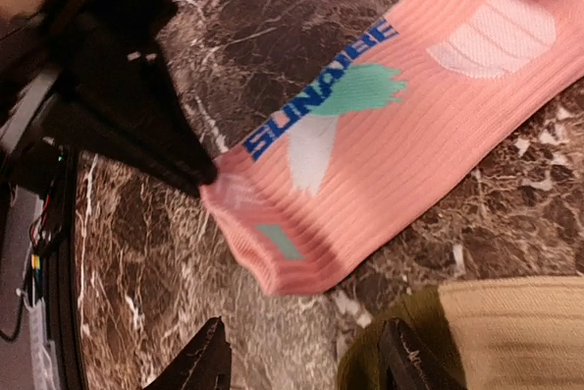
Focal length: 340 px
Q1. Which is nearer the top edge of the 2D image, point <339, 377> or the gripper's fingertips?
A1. The gripper's fingertips

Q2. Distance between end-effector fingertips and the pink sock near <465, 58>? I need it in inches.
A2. Roughly 4.8 inches

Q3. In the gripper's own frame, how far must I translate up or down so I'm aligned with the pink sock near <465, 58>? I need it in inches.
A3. Up by 2.9 inches

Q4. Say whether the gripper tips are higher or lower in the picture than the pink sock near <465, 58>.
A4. Lower

